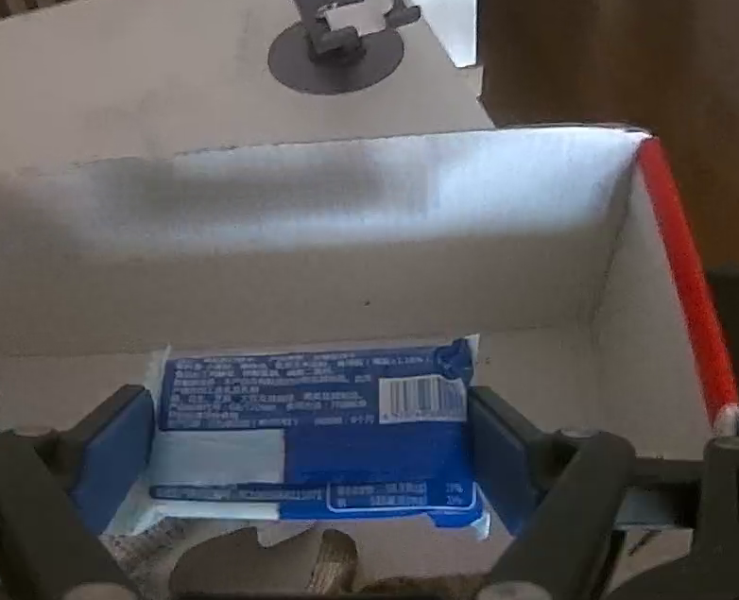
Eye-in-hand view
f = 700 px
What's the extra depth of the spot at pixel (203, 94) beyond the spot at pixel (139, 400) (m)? 0.267
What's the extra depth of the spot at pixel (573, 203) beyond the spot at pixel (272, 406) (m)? 0.087
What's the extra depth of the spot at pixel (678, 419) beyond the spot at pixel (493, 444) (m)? 0.058
